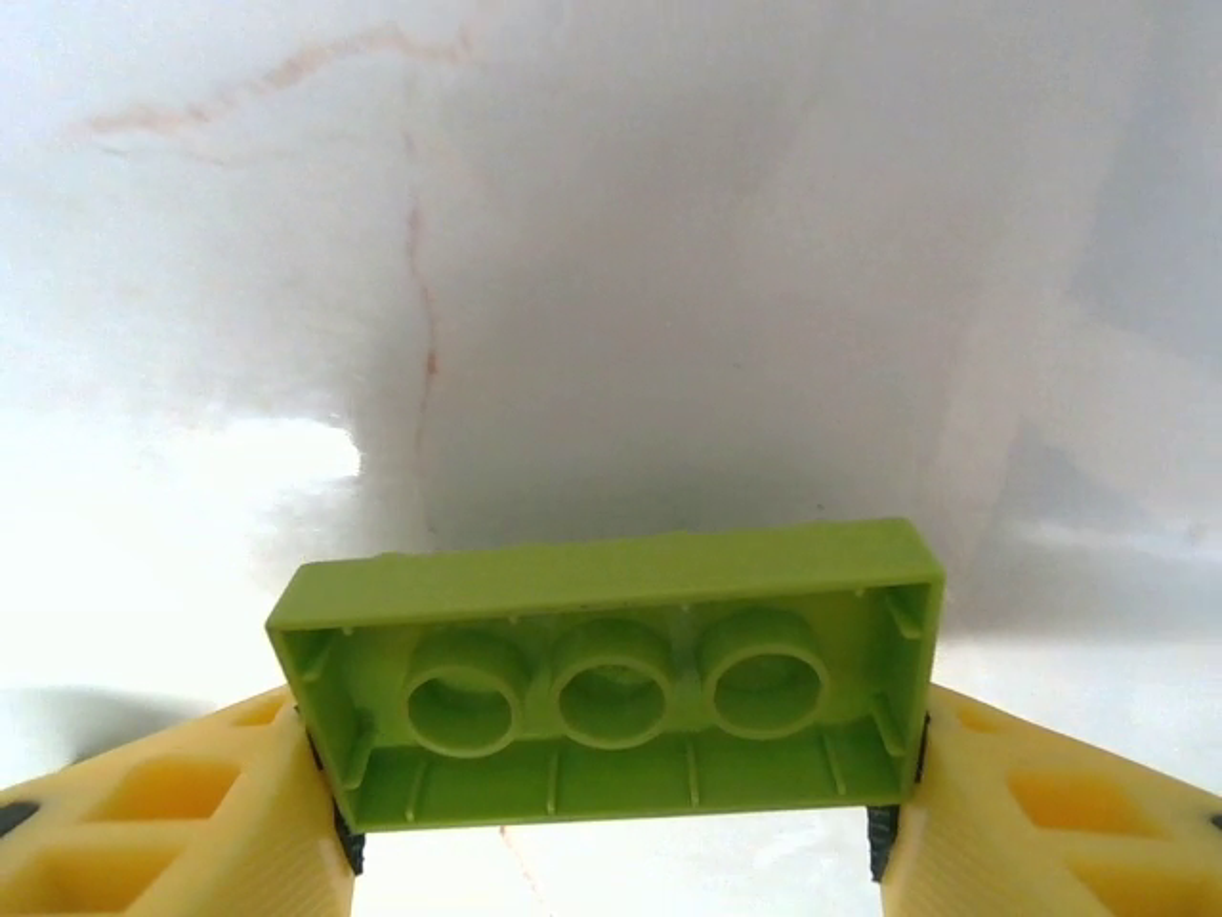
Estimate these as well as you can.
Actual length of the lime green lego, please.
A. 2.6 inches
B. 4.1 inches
A.

